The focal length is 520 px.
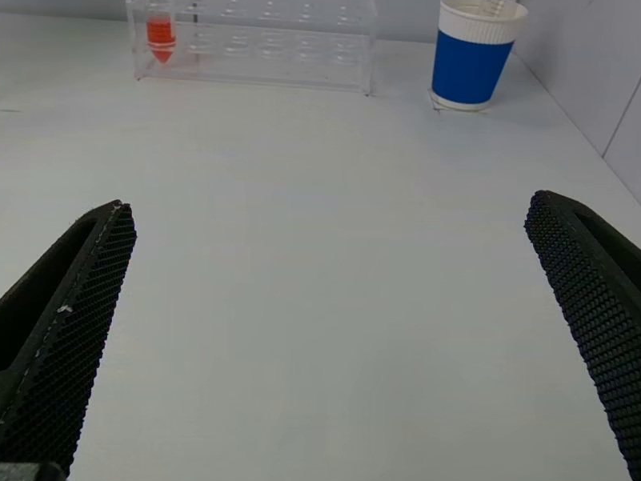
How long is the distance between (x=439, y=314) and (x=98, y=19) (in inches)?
23.52

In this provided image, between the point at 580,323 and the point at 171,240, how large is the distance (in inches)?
10.30

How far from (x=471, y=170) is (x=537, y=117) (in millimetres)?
142

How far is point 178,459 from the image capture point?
8.50 inches

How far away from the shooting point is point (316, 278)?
31.0cm

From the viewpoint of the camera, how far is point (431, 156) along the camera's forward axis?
435mm

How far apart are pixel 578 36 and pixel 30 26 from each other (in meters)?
0.608

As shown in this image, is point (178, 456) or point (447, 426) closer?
point (178, 456)

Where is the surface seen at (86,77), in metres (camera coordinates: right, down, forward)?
(-0.232, -0.162, 0.500)

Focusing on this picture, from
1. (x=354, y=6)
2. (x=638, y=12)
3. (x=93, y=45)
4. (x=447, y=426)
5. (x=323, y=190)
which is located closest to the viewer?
(x=447, y=426)

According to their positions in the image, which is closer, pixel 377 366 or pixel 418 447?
pixel 418 447

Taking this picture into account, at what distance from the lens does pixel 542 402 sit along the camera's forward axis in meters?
0.257

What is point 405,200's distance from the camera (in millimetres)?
382

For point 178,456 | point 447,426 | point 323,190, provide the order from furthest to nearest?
point 323,190 > point 447,426 > point 178,456

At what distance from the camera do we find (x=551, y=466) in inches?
9.11

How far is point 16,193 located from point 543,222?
1.135 ft

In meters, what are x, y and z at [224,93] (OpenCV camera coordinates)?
(-0.093, -0.143, 0.499)

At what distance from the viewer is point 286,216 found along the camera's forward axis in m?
0.354

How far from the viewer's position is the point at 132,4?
0.498 metres

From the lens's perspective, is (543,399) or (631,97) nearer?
(543,399)

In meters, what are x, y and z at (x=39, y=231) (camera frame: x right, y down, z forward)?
(-0.178, -0.006, 0.319)

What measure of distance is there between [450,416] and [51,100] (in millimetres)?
427

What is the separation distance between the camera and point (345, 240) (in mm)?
340
